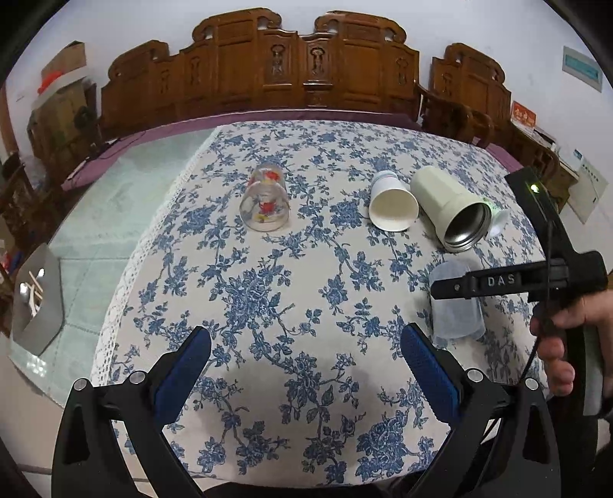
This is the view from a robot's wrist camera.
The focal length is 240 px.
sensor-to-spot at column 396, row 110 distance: 110 cm
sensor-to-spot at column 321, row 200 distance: 37 cm
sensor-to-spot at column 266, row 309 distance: 25 cm
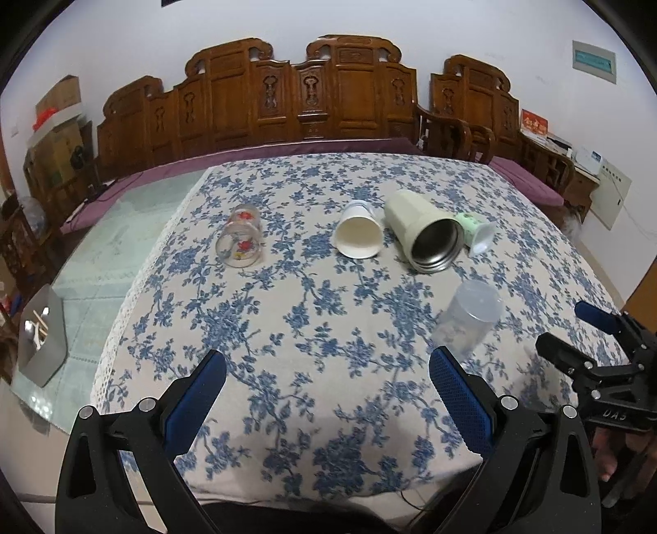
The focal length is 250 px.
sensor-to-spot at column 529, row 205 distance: 55 cm
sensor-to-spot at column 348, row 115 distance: 117 cm
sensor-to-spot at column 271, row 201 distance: 51 cm
